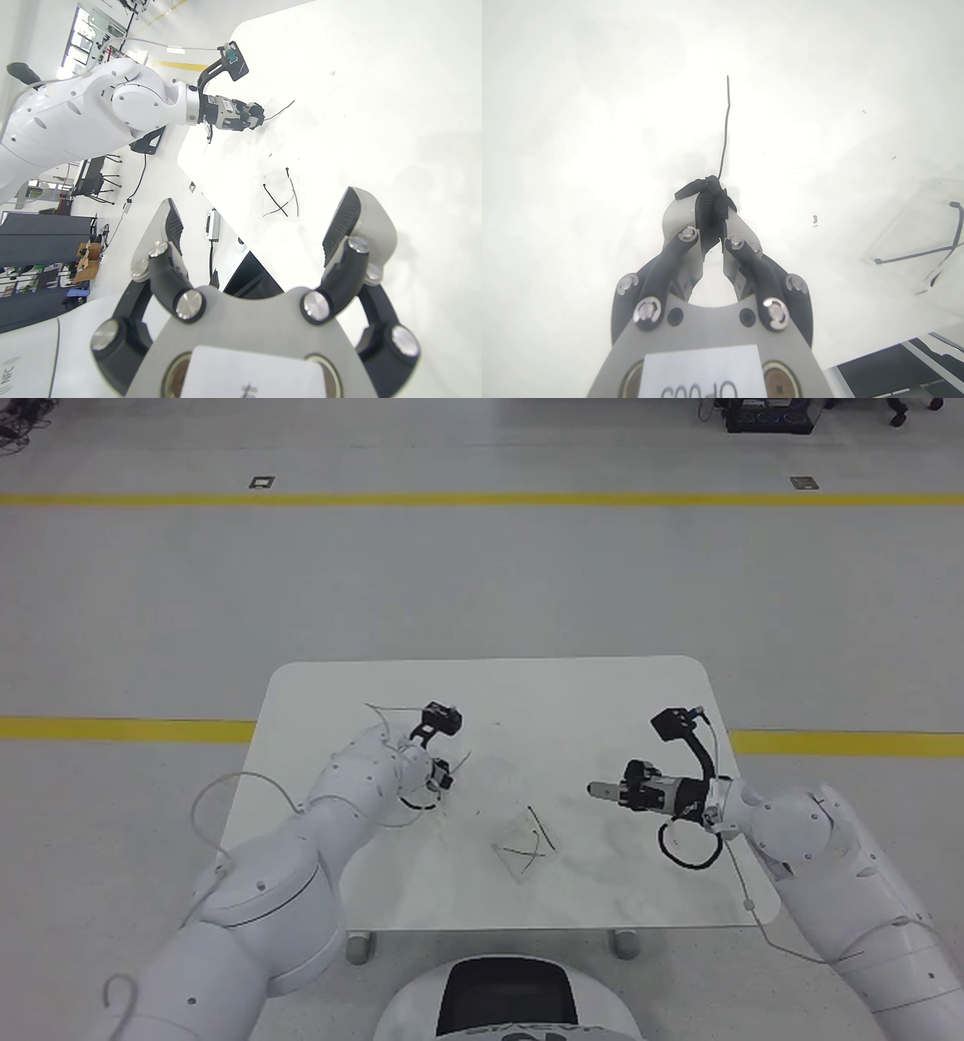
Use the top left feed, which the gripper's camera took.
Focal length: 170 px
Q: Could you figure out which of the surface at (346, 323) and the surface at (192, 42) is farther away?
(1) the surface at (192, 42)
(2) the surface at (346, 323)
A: (1) the surface at (192, 42)
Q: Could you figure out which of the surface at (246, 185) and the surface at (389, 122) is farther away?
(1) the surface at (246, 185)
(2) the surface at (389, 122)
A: (1) the surface at (246, 185)
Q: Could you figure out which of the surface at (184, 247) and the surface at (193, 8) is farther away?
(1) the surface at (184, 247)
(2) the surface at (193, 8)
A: (2) the surface at (193, 8)
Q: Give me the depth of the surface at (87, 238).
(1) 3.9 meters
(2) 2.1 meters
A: (1) 3.9 meters
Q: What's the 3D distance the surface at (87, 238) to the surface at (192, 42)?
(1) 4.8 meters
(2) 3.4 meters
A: (1) 4.8 meters
